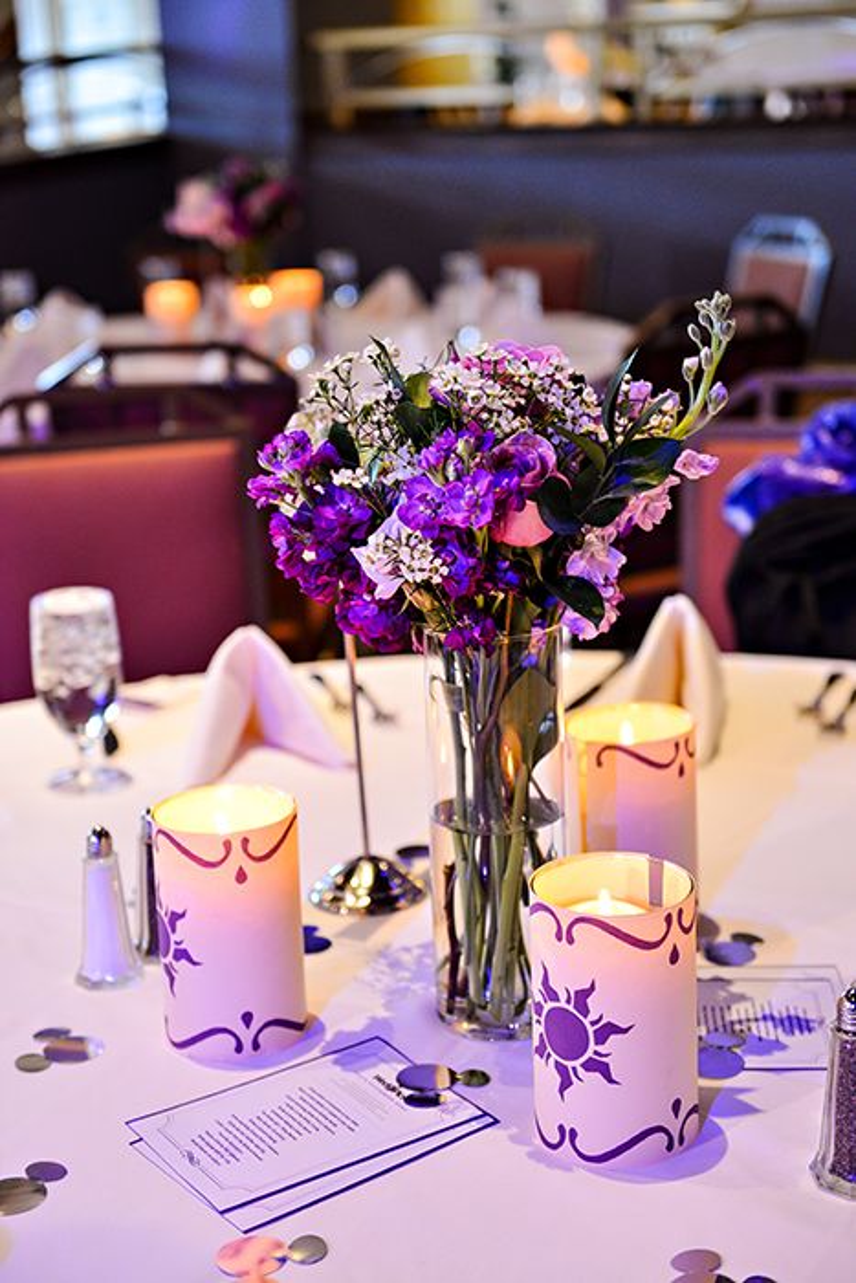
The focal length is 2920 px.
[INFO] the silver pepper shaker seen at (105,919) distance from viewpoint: 1.9 m.
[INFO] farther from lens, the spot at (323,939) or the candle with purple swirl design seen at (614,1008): The spot at (323,939).
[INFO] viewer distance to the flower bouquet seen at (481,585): 1.7 m.
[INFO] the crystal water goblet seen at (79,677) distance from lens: 2.2 m.
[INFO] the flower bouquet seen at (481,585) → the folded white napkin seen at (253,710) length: 0.7 m.
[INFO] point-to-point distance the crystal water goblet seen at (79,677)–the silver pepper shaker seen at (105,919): 0.4 m.
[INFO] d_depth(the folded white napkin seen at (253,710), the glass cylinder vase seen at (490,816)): 0.6 m.
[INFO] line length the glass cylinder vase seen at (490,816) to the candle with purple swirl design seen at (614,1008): 0.2 m.
